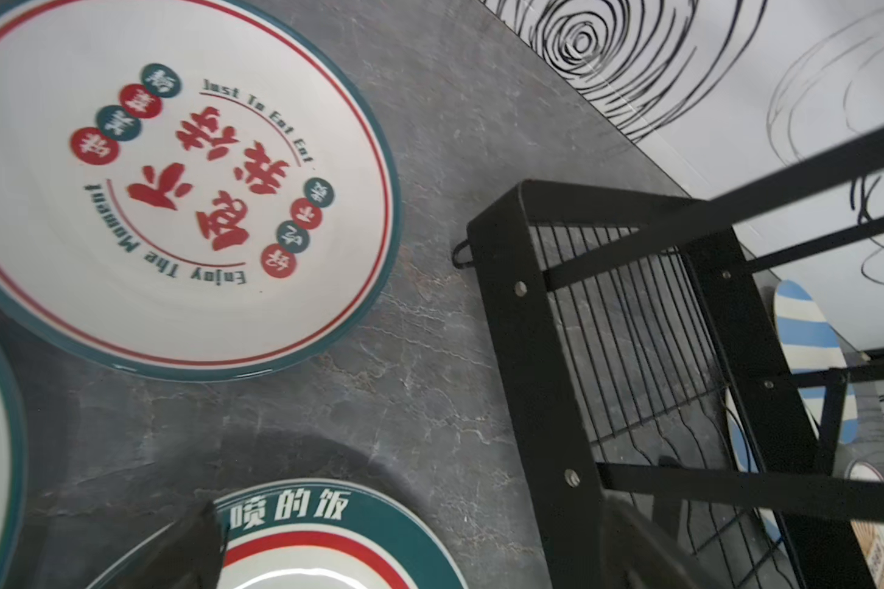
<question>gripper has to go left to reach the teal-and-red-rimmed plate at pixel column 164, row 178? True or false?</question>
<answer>true</answer>
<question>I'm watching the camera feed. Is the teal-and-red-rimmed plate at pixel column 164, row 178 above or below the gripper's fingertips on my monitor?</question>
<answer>above</answer>
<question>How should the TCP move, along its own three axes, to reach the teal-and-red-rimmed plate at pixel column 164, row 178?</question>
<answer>left 12.6 centimeters, then up 3.9 centimeters, then forward 14.2 centimeters</answer>
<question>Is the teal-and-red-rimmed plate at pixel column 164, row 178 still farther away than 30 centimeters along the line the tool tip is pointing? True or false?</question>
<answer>false</answer>
